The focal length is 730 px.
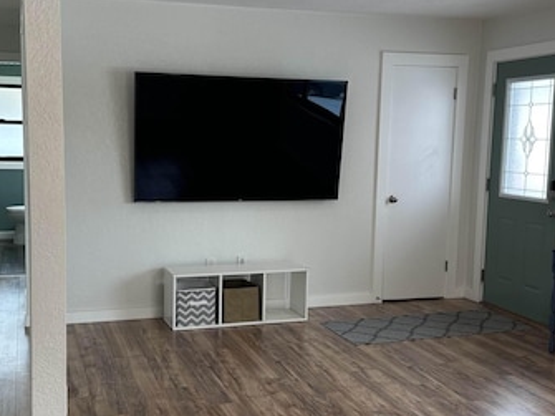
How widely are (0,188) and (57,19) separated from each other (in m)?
7.44

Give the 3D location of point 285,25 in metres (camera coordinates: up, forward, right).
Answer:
(1.44, 5.79, 0.06)

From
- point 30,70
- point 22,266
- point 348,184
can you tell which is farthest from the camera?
point 22,266

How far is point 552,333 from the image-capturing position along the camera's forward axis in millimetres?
4888

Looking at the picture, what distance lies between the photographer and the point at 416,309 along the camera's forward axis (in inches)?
240

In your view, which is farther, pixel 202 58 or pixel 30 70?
pixel 202 58

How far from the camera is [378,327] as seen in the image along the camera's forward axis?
5470 millimetres

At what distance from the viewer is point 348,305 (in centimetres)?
617

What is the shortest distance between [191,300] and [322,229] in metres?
1.35

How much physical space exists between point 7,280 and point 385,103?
13.0 feet

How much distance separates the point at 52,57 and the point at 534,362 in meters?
3.63

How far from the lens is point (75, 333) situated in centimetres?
512

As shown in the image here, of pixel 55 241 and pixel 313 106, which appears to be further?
pixel 313 106

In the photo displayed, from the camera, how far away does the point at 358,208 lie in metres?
6.17

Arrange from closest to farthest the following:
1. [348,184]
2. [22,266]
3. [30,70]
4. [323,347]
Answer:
[30,70]
[323,347]
[348,184]
[22,266]

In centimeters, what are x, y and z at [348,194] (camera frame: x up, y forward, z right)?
(11, 612, 60)

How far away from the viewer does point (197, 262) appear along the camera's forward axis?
5.73 m

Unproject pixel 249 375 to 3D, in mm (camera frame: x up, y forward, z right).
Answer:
(-1009, 4337, -170)

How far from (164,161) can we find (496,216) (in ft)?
9.19

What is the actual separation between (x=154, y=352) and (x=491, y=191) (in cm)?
320

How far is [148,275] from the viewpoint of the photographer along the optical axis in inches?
220

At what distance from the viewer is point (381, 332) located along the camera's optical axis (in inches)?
210

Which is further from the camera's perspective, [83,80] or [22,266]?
[22,266]
